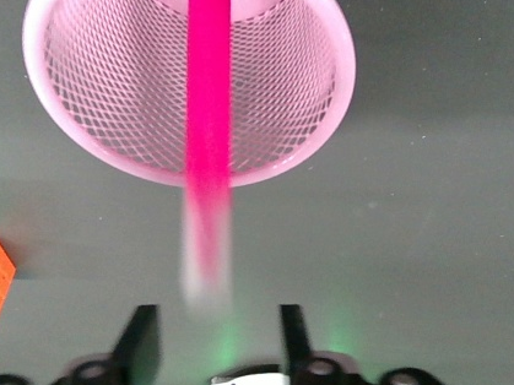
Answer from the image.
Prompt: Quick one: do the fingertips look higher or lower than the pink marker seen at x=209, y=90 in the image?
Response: Lower

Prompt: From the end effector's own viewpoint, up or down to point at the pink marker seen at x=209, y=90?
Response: Up

